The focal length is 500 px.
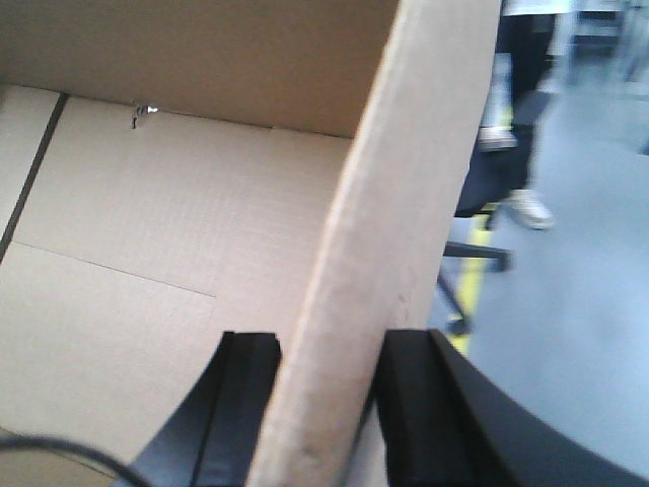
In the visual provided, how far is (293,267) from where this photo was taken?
0.332m

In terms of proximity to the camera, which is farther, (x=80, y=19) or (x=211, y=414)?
(x=80, y=19)

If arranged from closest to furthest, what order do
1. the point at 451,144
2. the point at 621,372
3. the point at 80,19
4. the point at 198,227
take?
the point at 451,144 < the point at 80,19 < the point at 198,227 < the point at 621,372

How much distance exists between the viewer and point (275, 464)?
0.246ft

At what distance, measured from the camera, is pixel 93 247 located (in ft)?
1.232

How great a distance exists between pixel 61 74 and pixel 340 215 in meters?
0.349

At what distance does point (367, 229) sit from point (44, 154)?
40.6cm

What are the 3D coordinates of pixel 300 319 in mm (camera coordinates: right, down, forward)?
(-4, 15, 83)

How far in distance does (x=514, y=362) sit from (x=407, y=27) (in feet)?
3.980

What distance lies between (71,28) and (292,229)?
0.179m

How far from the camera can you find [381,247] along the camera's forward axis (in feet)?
0.328

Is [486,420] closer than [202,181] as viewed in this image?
Yes

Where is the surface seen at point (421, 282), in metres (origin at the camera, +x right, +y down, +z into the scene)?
(0.034, 0.019, 0.175)

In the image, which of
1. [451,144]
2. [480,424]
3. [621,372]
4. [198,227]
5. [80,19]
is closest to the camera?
[480,424]

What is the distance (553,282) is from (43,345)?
3.858 feet

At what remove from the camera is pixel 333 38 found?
0.237 metres

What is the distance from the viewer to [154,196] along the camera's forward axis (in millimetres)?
377

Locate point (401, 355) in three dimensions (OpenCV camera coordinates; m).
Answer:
(0.015, 0.025, 0.100)

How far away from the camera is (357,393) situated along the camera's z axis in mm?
94

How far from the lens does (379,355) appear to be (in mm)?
104

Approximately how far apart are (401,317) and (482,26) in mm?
114

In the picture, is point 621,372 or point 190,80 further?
point 621,372

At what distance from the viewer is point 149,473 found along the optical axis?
72mm
